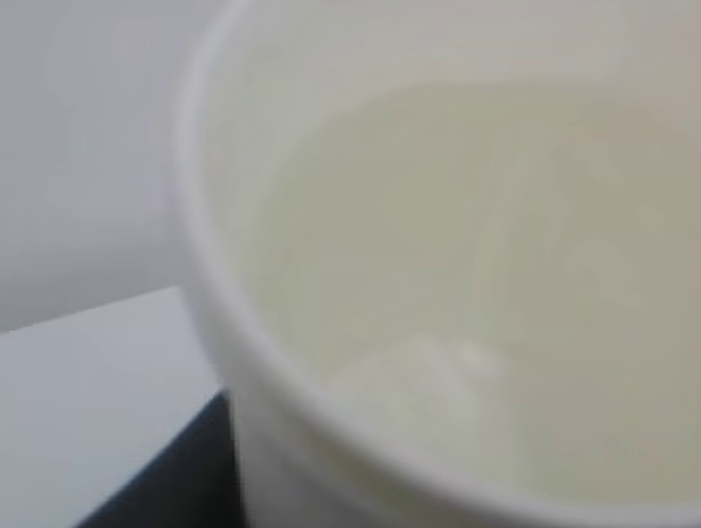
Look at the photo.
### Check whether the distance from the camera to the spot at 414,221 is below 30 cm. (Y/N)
Y

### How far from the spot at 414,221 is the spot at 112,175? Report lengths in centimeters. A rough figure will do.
about 19 cm

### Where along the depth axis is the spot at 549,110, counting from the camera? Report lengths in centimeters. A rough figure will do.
about 12 cm

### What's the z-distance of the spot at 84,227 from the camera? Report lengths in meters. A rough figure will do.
about 0.30 m

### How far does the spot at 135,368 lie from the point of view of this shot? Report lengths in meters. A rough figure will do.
about 0.28 m

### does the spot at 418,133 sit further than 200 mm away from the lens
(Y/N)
N

